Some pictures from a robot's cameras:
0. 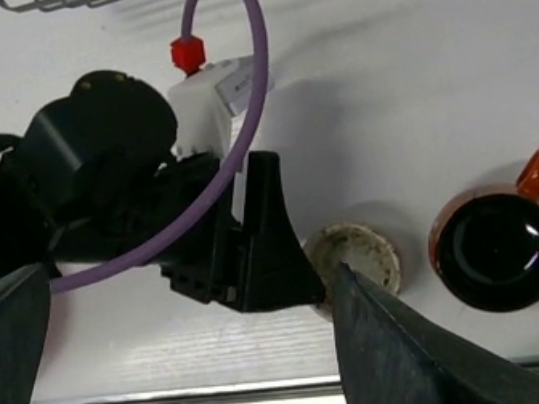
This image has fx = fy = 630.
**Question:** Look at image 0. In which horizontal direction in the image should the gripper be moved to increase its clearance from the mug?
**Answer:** left

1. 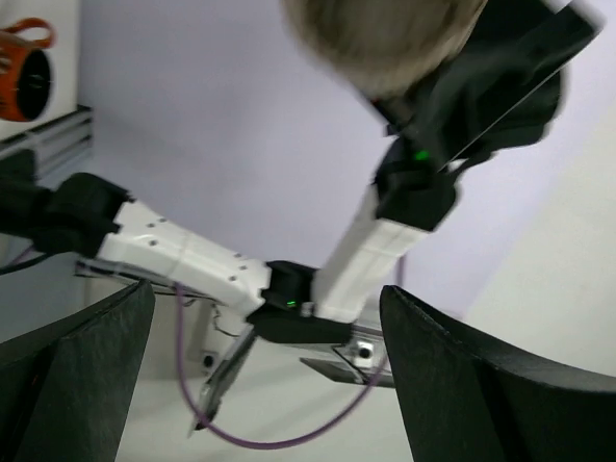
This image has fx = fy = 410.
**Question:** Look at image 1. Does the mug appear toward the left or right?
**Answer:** left

